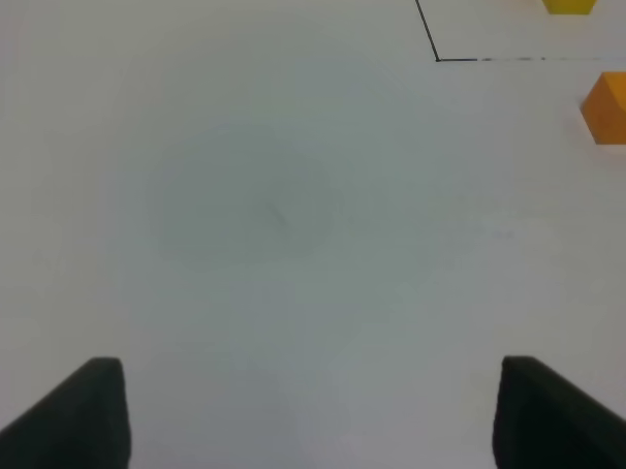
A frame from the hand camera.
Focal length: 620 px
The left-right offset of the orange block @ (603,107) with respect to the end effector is 22 cm right.
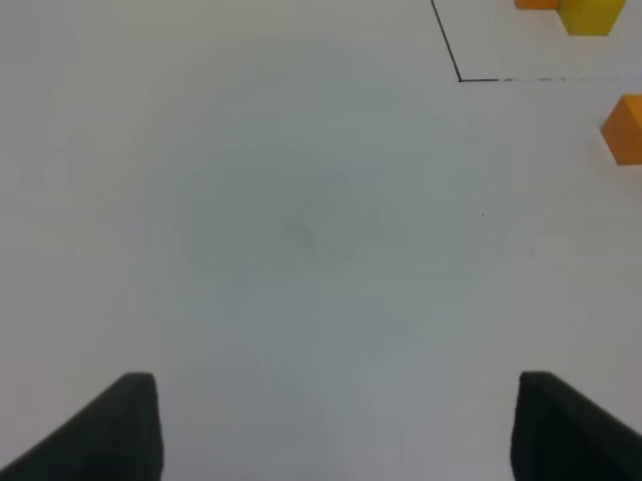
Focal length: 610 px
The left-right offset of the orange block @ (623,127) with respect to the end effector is 22 cm right.
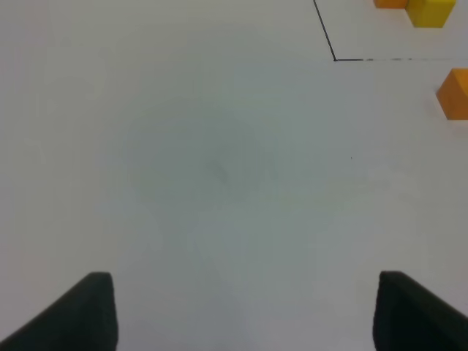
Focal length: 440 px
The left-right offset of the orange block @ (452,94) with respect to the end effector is 22 cm right.
